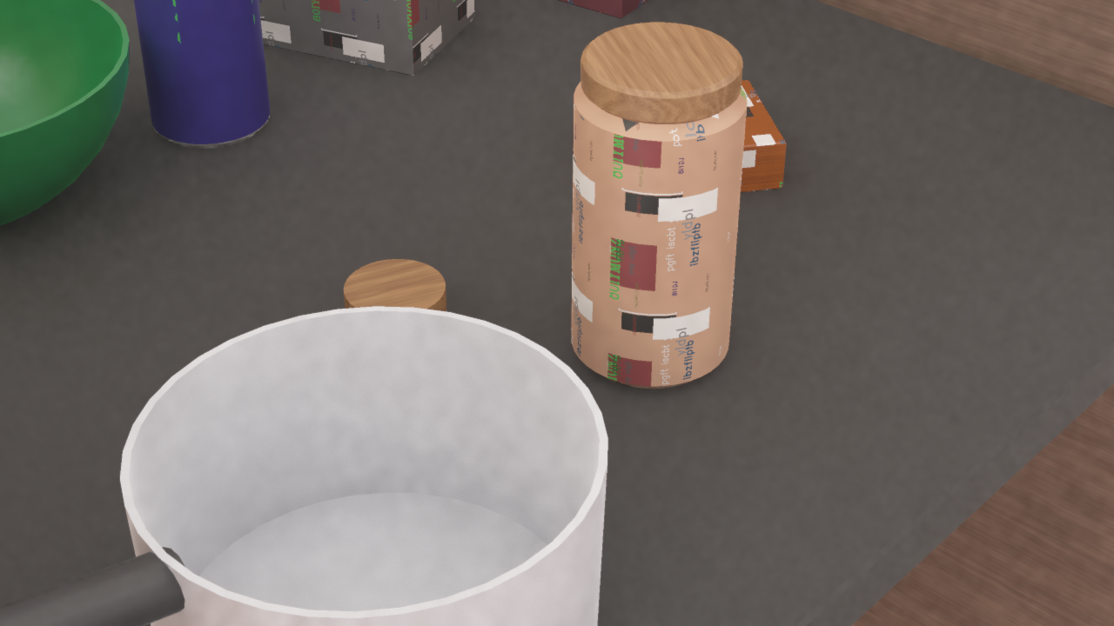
Which is the closer of the two, the point at column 533, row 198 or the jar at column 655, row 203? Tell me briefly. The jar at column 655, row 203 is closest.
Compute the depth of the pot at column 357, row 484 in camera coordinates. Measure in inches. No need to be exact. Tell me briefly. I'd estimate 29 inches.
Tell me the distance from the viewpoint to the point at column 506, row 94. Measure in inches. No need to be exact. Tell me briefly. Roughly 41 inches from the viewpoint.
For the log: distance between the pot at column 357, row 484 and the point at column 506, row 94, in inches? No need to be exact. Tell me briefly. 14 inches
Report the point-to-point distance between the jar at column 655, row 203 and the point at column 738, row 586. Measure in inches. No need to be exact. Tell me briefly. That's roughly 6 inches.
How long would a straight line from the point at column 572, row 324 to the point at column 5, row 123 be, in inches? No need to be exact. Tell me briefly. About 15 inches.
In terms of distance to the camera, which is greater: the point at column 979, row 250 or the point at column 738, row 586? Tell me briefly. It's the point at column 979, row 250.
Tell me: the point at column 572, row 324 or the point at column 5, row 123, which is nearer the camera? Tell me briefly. It's the point at column 572, row 324.
